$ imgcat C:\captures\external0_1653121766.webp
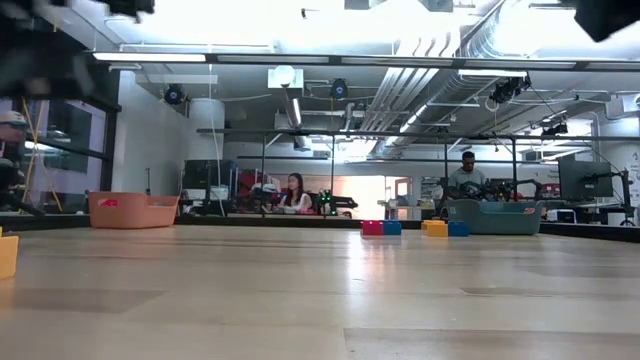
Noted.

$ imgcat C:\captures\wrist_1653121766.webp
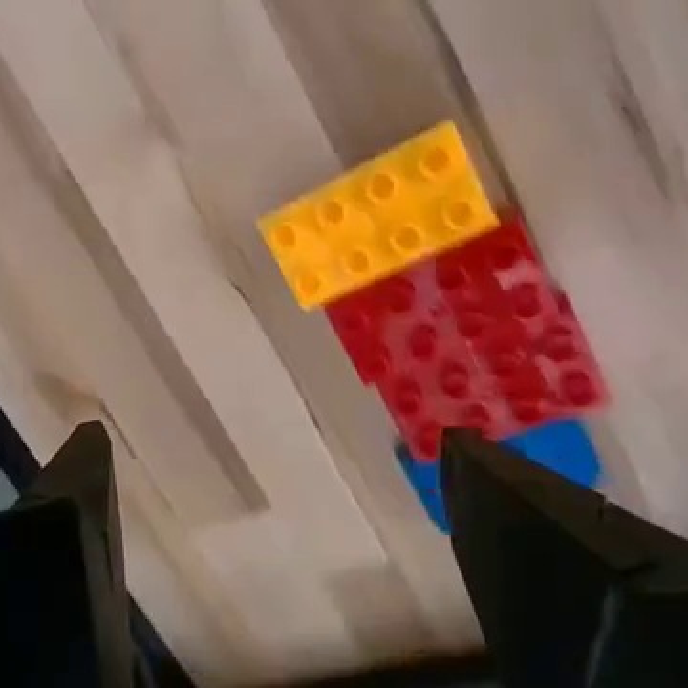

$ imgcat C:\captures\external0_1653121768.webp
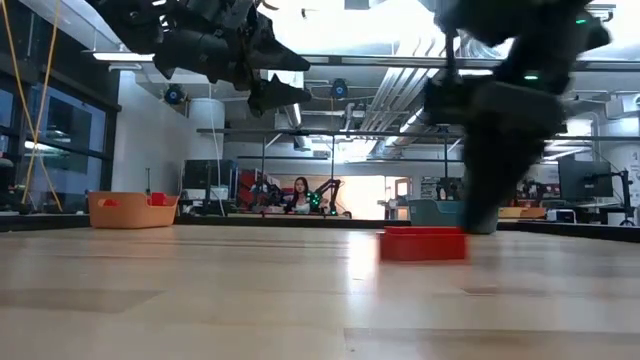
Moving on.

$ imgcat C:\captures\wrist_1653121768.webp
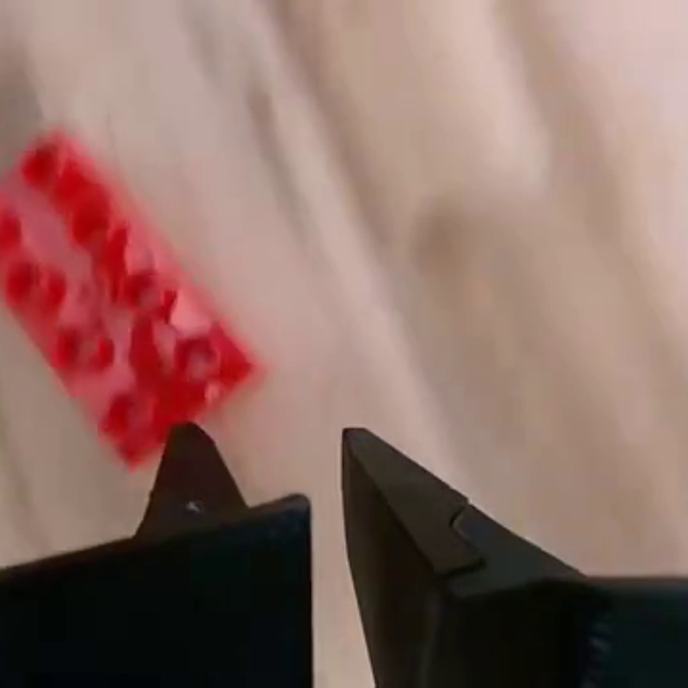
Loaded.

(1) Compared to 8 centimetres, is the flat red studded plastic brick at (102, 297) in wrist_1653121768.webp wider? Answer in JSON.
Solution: {"answer": false}
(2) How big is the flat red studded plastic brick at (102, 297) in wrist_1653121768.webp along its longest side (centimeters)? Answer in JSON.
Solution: {"answer_cm": 7.0}
